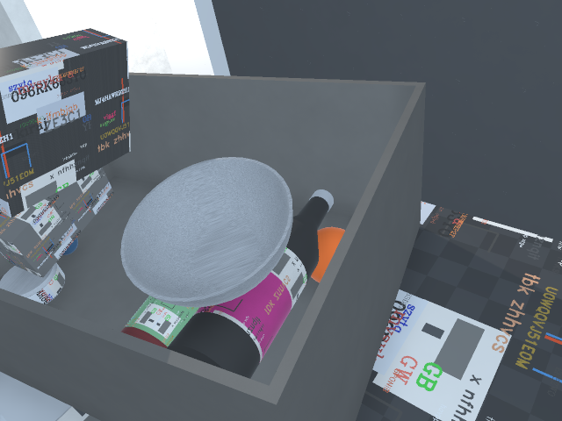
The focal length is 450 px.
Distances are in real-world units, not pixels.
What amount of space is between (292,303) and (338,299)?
13.5cm

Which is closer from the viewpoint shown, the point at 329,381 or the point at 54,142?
the point at 329,381

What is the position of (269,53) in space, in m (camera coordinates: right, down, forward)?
(-0.026, -0.342, 0.974)

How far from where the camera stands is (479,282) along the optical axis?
0.558 metres

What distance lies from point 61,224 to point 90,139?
139mm

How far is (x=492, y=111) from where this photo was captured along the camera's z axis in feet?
2.462

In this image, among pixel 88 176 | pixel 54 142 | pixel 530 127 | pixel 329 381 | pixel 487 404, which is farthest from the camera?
pixel 530 127

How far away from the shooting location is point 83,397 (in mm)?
459

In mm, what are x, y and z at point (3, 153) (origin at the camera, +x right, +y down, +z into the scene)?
(-294, -60, 477)

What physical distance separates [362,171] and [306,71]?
1.324 feet

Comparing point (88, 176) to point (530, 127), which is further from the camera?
point (530, 127)

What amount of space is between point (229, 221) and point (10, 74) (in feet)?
0.862

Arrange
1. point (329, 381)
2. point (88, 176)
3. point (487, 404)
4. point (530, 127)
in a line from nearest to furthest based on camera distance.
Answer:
point (329, 381)
point (487, 404)
point (88, 176)
point (530, 127)

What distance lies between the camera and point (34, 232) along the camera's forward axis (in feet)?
1.956

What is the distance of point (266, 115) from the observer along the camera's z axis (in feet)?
2.059

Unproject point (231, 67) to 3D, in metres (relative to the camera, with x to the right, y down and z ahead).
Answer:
(-0.119, -0.343, 1.075)

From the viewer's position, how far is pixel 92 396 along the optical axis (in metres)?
0.436

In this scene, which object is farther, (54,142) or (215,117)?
(215,117)

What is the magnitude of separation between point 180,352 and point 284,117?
1.166ft

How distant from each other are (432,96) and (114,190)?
2.001 ft

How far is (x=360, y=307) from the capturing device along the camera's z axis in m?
0.395

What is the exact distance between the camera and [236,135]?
677 millimetres

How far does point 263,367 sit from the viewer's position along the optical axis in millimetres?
514
